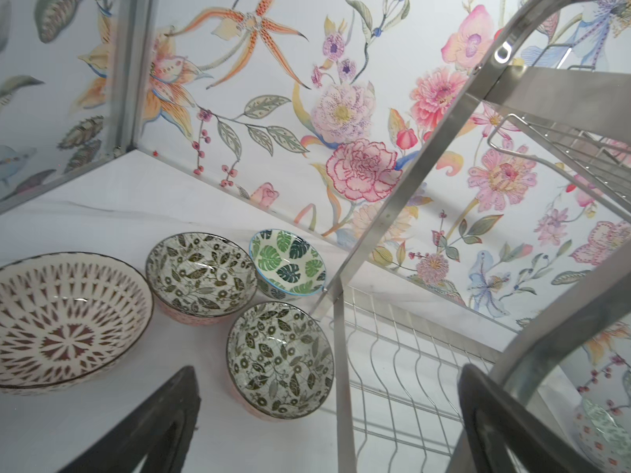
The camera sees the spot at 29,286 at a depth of 0.235 m.
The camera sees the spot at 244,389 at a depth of 0.277 m.
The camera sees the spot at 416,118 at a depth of 0.502 m.
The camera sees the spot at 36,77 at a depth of 0.355 m.
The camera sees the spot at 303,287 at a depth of 0.416 m.
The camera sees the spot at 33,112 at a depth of 0.370 m.
